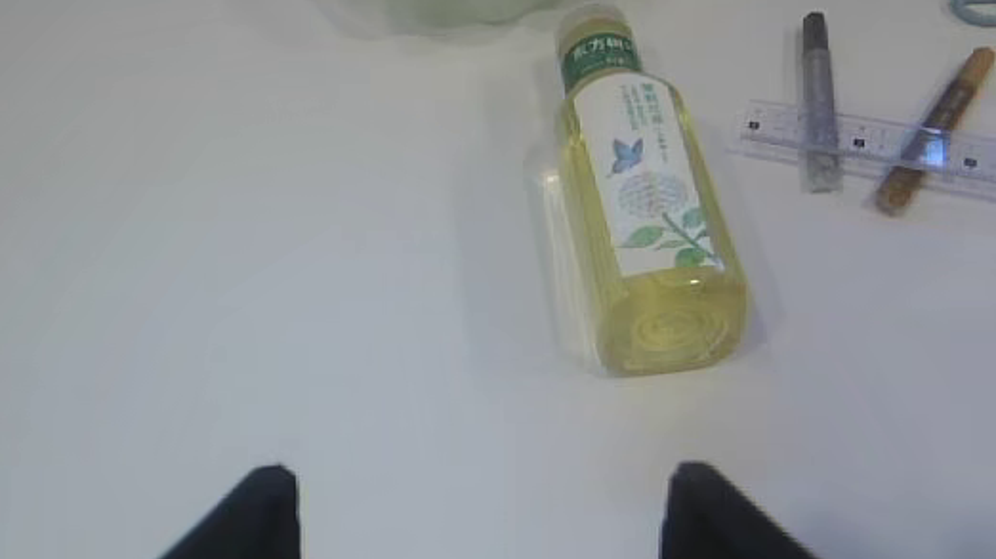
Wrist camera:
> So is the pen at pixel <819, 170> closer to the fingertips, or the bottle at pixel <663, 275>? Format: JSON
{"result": "bottle"}
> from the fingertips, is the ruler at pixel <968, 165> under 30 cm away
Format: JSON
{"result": false}
